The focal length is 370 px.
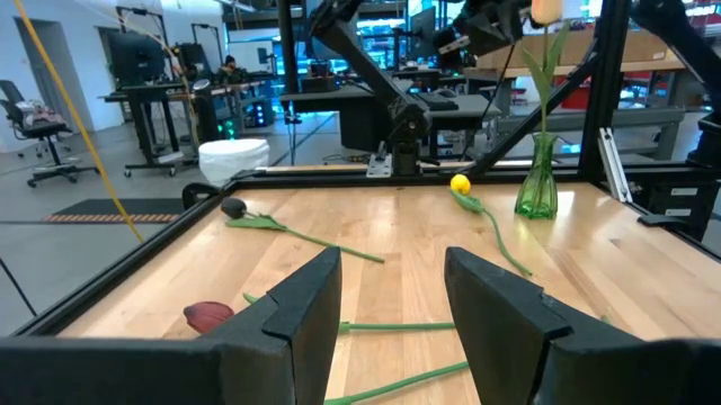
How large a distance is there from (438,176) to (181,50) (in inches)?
187.84

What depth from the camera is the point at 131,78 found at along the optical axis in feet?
13.20

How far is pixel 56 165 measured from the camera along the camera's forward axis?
4593mm

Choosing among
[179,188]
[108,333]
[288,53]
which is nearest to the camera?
[108,333]

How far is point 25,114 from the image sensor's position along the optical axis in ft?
14.32

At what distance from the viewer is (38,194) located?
12.974 ft

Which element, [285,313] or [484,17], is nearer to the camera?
[285,313]

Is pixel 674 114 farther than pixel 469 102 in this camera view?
Yes

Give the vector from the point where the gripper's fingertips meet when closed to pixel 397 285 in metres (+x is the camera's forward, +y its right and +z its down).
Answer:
(0.318, 0.029, 0.073)

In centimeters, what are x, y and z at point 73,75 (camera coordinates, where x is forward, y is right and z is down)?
(529.8, -425.3, -192.1)

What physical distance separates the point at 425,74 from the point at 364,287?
12.231ft

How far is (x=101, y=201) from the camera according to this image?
3630 millimetres

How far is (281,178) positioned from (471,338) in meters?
0.75

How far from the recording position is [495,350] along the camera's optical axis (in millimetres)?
79

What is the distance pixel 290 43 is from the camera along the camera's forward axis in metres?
1.34

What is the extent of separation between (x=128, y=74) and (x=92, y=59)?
2.19m

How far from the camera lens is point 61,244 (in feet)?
9.07

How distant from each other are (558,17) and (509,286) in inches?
19.01

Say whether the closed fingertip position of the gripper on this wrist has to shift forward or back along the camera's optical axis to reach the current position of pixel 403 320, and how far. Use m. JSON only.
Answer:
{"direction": "forward", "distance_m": 0.260}

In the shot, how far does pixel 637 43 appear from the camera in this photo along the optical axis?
2384 mm

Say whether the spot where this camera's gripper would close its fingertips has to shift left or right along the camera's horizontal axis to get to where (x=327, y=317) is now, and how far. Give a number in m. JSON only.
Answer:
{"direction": "left", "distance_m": 0.018}

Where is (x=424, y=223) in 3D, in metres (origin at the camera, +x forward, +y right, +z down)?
(0.585, 0.097, 0.027)

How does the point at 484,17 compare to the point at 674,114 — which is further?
the point at 674,114

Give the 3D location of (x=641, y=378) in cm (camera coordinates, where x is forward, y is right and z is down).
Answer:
(4.3, 3.3, 2.0)

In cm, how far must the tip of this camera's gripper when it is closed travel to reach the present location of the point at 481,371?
3.5

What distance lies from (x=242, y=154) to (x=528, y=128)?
2.14 m

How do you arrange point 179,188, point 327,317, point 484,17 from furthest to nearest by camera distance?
1. point 179,188
2. point 484,17
3. point 327,317
